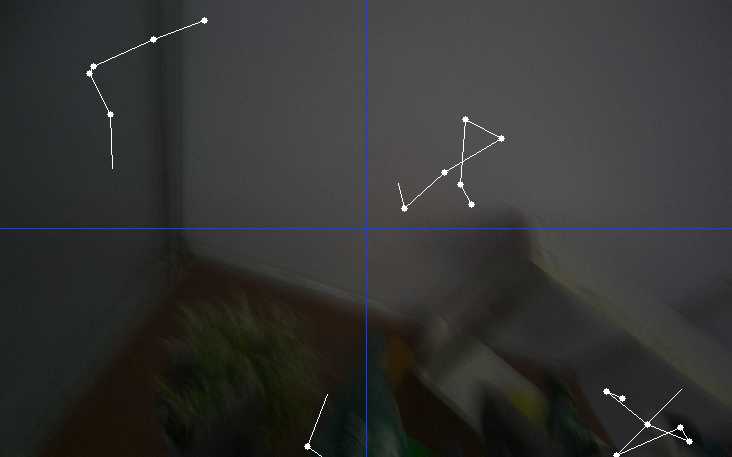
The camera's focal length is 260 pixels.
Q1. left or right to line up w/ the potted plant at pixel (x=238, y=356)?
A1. Left.

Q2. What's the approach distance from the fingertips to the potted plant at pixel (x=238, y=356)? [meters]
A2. Around 0.106 m.

